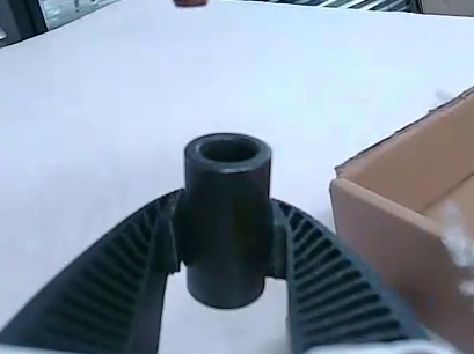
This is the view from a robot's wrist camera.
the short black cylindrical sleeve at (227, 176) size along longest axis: 4.0 cm
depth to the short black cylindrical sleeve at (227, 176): 10.7 cm
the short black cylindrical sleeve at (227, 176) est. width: 2.2 cm
